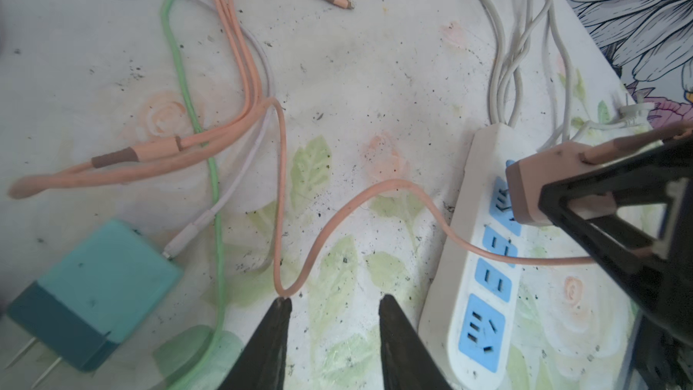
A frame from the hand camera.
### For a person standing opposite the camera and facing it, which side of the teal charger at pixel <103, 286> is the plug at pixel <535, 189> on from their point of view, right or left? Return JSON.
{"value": "left"}

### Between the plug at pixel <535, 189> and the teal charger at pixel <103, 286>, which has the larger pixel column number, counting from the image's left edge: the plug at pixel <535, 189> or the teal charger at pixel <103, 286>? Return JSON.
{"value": "the plug"}

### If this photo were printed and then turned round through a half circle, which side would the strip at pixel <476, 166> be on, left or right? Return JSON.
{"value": "left"}

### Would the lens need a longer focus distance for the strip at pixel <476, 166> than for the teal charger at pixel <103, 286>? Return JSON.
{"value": "yes"}

